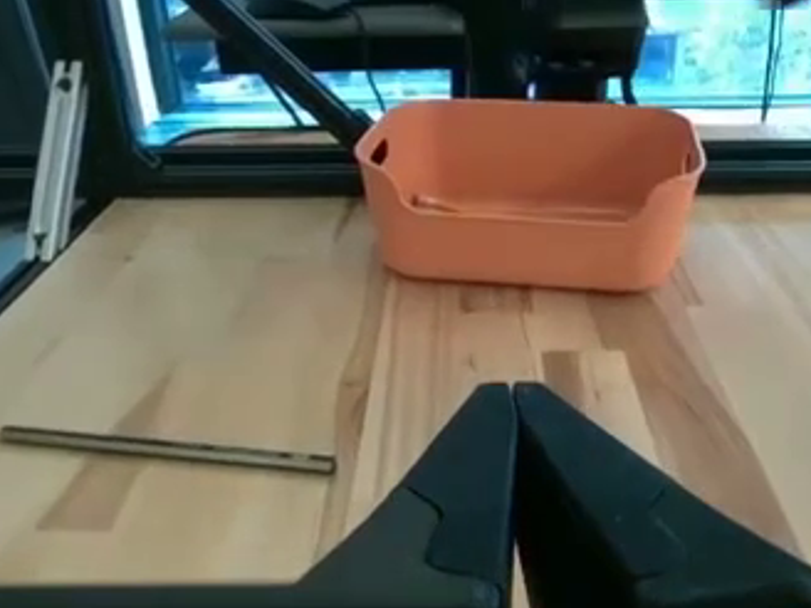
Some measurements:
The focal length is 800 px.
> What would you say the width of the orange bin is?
18.3 cm
